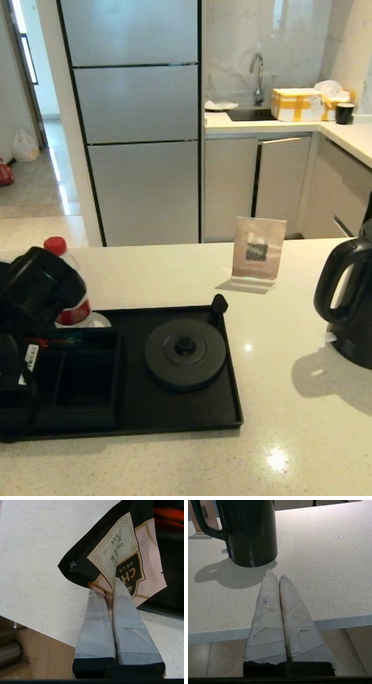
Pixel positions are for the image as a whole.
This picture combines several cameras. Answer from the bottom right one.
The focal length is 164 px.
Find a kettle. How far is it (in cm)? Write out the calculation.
Pixel: (250, 531)
Endpoints: (204, 533), (276, 533)
Apparent span = 276 − 204 = 72 px
Physical span ≈ 18.1 cm
Distance from the camera = focal length × physical span / apparent span = 164 × 18.1 / 72 = 41.2 cm
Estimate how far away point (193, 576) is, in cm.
44.2
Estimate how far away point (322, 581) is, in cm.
38.4
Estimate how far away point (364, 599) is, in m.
0.34
